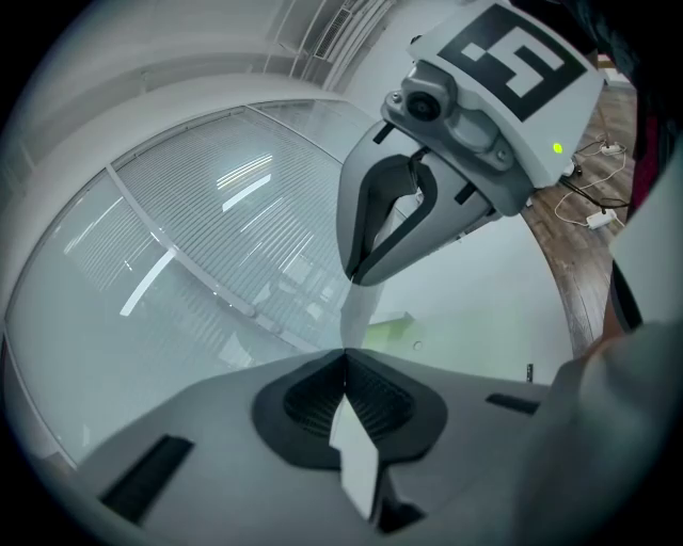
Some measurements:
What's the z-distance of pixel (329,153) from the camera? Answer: 96.0 centimetres.
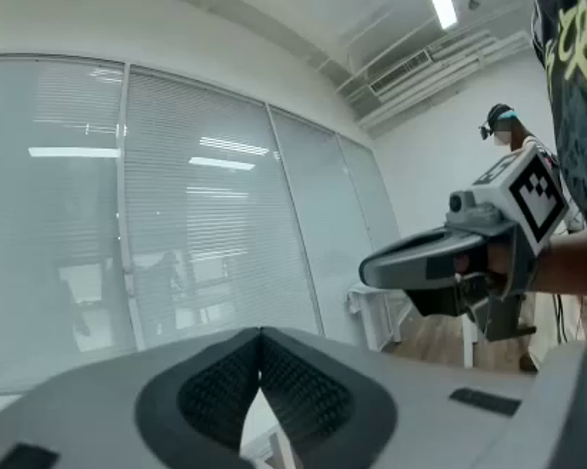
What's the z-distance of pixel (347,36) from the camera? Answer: 209.0 centimetres.
